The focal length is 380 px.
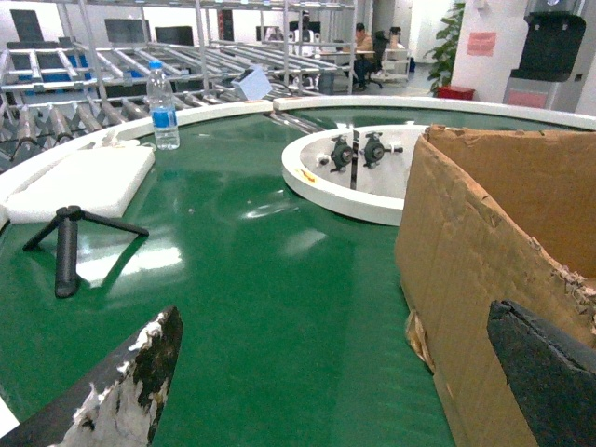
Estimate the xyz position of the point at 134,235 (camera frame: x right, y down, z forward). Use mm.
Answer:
(-280, 4, 608)

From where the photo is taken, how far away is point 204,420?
12.99 inches

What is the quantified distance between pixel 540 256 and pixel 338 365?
0.247 meters

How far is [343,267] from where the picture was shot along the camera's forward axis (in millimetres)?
532

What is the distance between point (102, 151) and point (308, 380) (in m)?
0.754

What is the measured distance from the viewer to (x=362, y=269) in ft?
1.728

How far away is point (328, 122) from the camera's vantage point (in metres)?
1.282

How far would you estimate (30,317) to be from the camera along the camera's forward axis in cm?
44.1

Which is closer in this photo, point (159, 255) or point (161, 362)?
point (161, 362)

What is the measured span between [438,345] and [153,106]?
2.943 ft

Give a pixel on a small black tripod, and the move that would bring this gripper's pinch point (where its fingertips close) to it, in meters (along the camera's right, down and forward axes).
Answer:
(70,247), offset (-0.330, -0.003, 0.407)

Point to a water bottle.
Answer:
[164, 107]

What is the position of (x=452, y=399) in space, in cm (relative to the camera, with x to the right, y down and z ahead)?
(12.1, 14.1, 31.8)

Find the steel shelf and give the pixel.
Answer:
(112, 74)

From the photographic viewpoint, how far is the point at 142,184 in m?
0.789

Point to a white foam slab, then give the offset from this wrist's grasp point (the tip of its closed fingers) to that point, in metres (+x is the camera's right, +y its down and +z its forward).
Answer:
(83, 181), offset (-0.436, -0.121, 0.613)

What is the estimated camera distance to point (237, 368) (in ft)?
1.243

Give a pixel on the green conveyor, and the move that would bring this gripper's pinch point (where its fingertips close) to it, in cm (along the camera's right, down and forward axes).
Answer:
[250,278], offset (-8.6, 4.0, 41.0)

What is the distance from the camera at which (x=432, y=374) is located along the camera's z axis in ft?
1.215

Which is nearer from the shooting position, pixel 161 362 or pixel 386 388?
pixel 161 362

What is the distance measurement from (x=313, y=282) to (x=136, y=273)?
245 mm

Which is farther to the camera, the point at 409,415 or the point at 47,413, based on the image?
the point at 409,415
